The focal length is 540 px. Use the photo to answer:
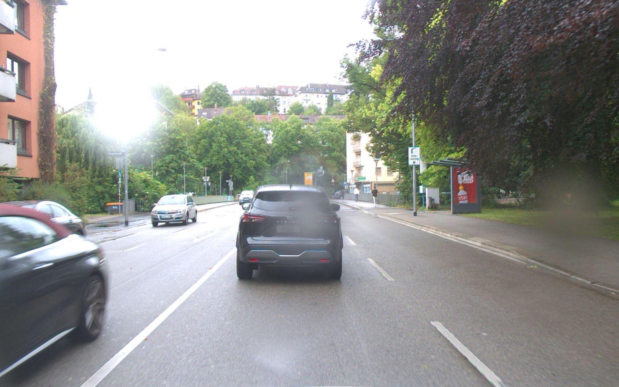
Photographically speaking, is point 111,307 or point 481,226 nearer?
point 111,307

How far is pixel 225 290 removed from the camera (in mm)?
8345

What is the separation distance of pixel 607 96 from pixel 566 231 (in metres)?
5.45

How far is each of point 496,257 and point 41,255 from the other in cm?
1022

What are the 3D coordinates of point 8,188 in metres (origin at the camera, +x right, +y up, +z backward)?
(-11.26, 0.16, -20.19)

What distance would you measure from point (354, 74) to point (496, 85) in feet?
89.3

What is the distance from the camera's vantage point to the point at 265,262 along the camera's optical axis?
27.7 ft

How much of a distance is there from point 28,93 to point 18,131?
73.6 inches

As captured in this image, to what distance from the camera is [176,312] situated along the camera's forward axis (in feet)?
22.6

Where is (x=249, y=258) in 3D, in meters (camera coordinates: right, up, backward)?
(-0.93, -0.96, -8.40)

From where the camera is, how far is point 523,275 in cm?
979

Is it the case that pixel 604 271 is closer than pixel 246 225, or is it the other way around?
pixel 246 225

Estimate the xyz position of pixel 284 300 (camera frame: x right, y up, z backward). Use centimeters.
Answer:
(-37, -149, -791)

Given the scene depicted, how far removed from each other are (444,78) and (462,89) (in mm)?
2610

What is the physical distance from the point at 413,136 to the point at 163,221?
1890 centimetres

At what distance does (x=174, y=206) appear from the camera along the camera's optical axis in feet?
87.4

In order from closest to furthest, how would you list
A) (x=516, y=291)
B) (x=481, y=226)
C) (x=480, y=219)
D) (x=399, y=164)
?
(x=516, y=291) → (x=481, y=226) → (x=480, y=219) → (x=399, y=164)

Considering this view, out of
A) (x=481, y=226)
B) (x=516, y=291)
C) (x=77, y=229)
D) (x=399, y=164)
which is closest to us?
(x=77, y=229)

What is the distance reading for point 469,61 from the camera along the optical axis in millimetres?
16927

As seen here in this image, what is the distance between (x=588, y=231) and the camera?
49.9 feet

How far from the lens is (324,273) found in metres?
8.50

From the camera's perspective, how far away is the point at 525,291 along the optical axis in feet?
27.3

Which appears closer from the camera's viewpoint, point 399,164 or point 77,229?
point 77,229
